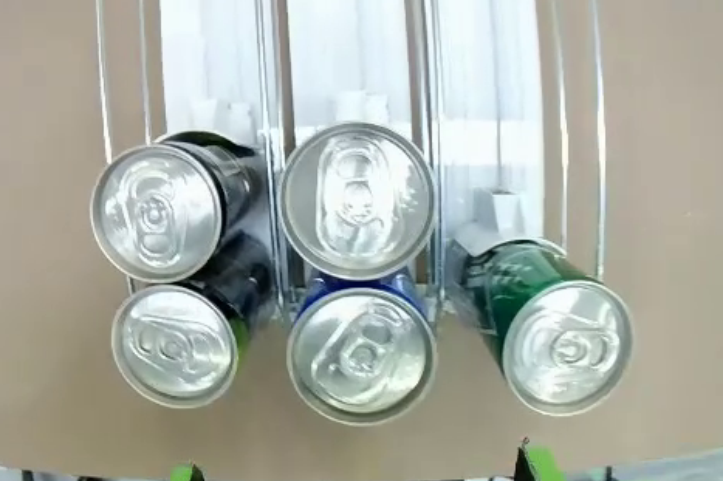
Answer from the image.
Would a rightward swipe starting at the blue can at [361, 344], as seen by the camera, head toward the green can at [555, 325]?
yes

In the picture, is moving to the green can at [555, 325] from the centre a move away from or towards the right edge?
towards

